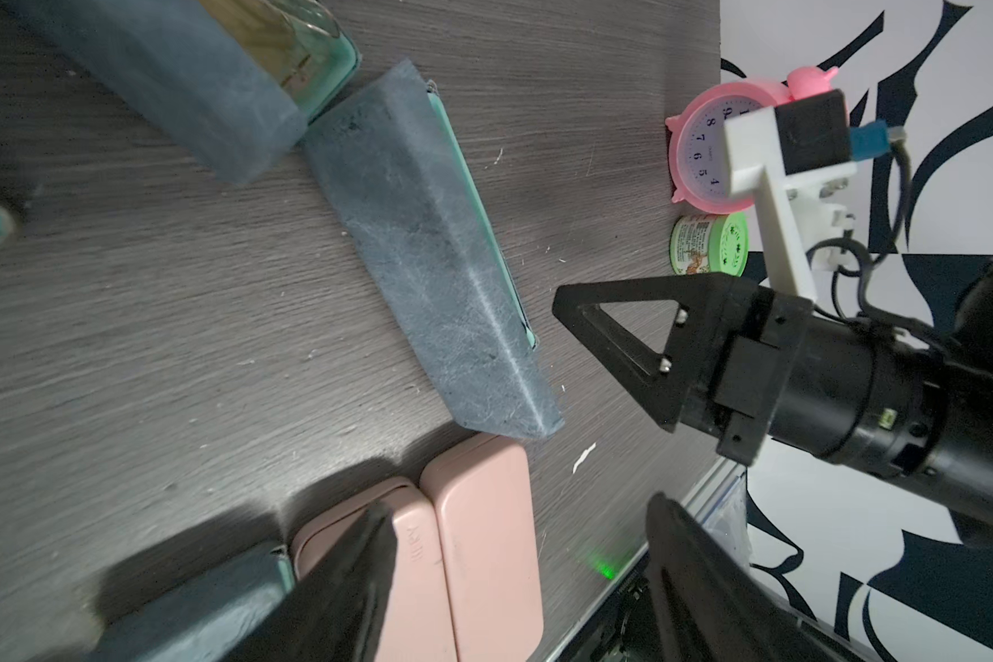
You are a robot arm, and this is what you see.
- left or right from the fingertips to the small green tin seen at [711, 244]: right
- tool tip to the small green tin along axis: 29.1 cm
